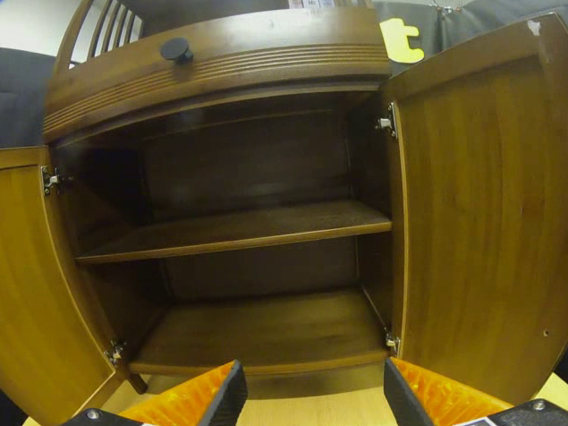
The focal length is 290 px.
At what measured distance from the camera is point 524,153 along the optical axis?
13.8 cm

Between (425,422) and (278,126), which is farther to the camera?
(278,126)

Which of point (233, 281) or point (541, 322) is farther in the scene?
point (233, 281)

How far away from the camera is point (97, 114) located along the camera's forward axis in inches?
13.30

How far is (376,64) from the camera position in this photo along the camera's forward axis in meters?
0.328

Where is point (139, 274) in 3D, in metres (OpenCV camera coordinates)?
(-0.353, 0.159, 0.615)

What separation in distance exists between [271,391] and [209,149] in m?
0.642

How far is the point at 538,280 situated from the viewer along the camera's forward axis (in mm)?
131

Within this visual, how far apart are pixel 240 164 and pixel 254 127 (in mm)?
108

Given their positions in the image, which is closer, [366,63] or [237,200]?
[366,63]

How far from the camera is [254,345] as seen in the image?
0.529 m

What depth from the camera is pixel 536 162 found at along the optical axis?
5.04 inches

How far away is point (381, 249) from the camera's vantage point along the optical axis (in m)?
0.481

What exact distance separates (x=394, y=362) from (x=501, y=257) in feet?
0.444

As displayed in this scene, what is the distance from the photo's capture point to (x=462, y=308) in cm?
23.1

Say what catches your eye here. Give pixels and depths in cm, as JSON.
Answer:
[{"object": "round knob", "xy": [175, 48], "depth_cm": 29.8}, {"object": "brown wooden shoe cabinet", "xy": [220, 59], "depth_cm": 32.2}, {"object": "bottom board", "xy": [265, 328], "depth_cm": 59.9}]

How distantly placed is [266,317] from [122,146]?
1.858 ft

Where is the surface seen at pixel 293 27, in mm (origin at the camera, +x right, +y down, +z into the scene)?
(5, -295, 318)
